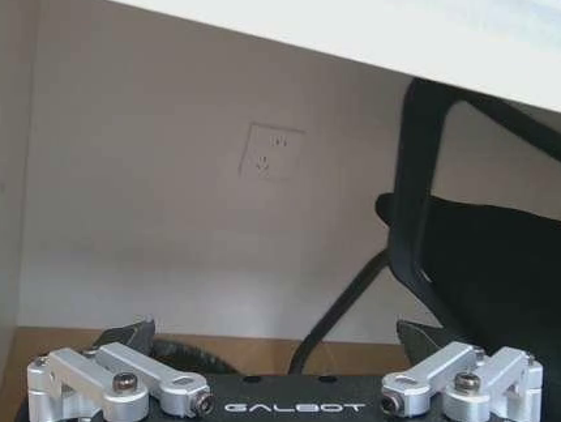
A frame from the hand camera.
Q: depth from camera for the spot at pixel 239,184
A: ~80.9cm
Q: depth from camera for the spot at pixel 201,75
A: ~70.0cm
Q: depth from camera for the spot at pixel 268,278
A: ~93.5cm
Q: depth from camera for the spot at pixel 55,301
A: ~83.8cm
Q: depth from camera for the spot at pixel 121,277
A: ~85.0cm
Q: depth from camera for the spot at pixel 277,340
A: ~101.9cm
